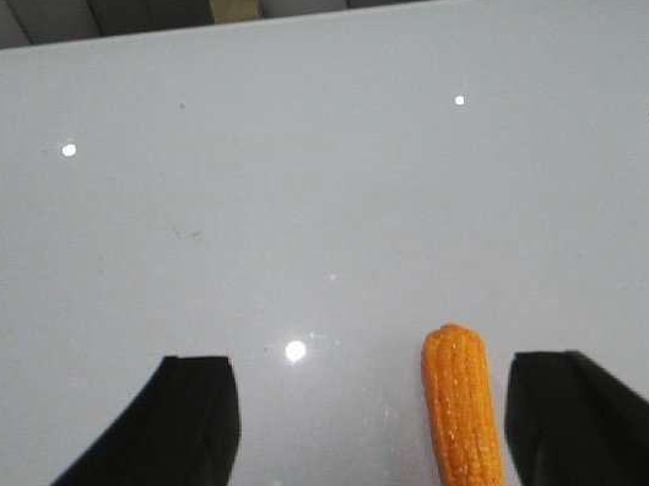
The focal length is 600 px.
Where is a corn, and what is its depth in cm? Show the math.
Location: (463, 425)
Opposite edges: (430, 434), (495, 425)
Size in pixels = √((495 - 430)² + (434 - 425)²) = 66 px
Real size ≈ 4.1 cm
Depth = focal length × real size / size in pixels = 600 × 4.1 / 66 = 37.3 cm
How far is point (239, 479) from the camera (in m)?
0.42
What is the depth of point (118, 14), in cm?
114.1
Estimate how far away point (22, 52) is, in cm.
87.9
